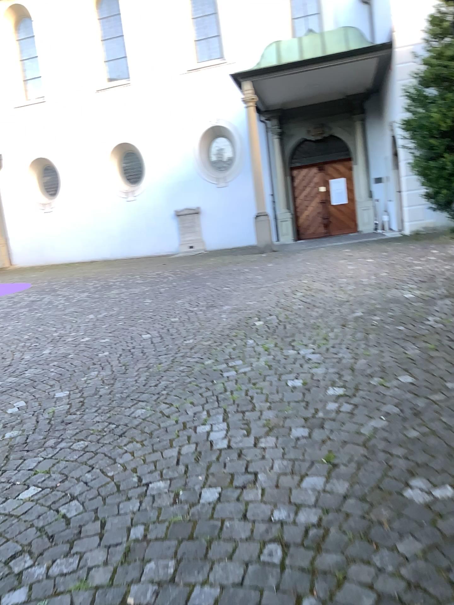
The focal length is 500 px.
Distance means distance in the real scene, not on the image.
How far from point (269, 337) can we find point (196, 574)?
2.88 metres

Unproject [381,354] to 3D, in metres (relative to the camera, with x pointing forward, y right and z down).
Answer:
(3.60, 1.11, 0.42)

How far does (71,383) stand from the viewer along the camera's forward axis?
163 inches

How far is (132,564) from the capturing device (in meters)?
1.81

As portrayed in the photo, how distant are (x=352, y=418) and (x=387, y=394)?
14.1 inches

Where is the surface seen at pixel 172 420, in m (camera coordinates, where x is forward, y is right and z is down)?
(3.02, -0.32, 0.75)

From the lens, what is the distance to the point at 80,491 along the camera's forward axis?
238 centimetres

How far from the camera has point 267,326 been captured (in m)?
4.95

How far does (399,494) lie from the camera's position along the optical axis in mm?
1994

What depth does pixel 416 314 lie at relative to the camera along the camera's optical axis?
4469 mm

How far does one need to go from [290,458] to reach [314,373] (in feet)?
3.73

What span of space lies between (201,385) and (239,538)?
174cm

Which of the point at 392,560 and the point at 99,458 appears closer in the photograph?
the point at 392,560

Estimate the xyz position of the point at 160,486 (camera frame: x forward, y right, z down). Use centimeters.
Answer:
(229, -30, 87)

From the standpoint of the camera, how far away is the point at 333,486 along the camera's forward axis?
2094 mm

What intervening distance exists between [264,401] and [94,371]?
1923mm

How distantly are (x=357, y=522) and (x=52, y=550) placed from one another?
1.19 m

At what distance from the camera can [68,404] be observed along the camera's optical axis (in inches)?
143

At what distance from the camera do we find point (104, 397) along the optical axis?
12.0 ft
